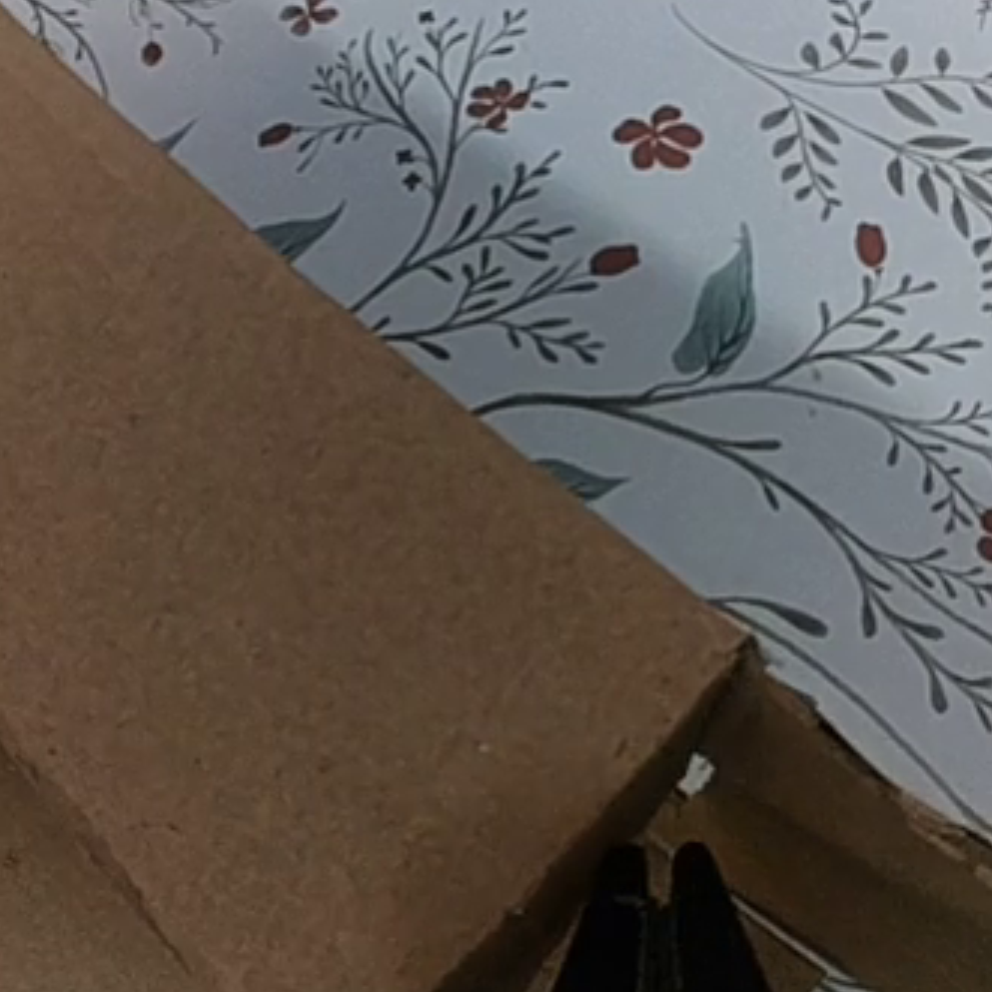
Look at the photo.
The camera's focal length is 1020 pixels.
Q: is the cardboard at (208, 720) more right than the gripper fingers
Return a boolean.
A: false
